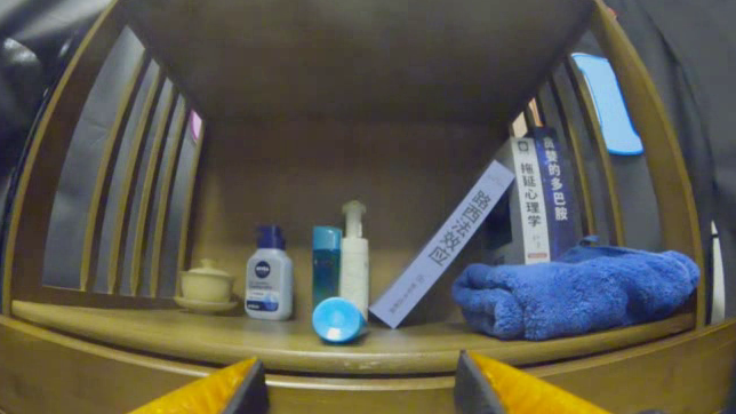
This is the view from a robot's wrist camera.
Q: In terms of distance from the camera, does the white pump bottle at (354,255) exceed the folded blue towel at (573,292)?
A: yes
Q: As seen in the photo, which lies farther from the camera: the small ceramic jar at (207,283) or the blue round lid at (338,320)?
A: the small ceramic jar
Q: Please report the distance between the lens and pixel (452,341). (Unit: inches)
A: 9.0 inches
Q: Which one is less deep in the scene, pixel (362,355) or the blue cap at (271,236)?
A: pixel (362,355)
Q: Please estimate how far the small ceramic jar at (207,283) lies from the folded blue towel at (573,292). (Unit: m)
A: 0.411 meters
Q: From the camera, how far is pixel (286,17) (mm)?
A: 369 millimeters
